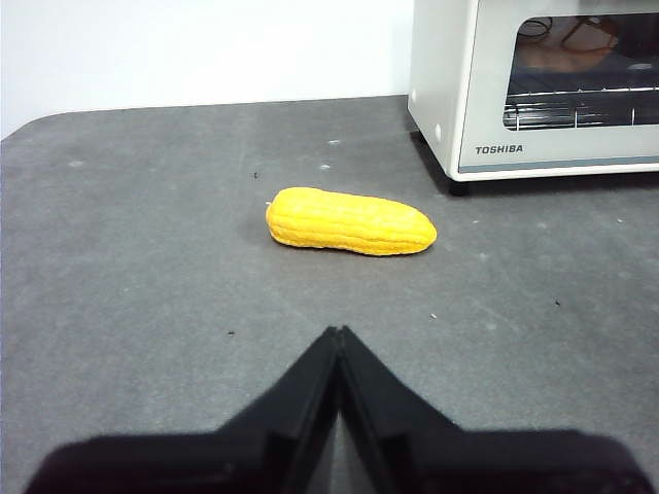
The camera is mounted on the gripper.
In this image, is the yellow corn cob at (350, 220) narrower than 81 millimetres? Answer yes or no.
yes

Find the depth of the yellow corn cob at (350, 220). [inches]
13.9 inches

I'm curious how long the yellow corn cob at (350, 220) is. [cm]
13.6 centimetres

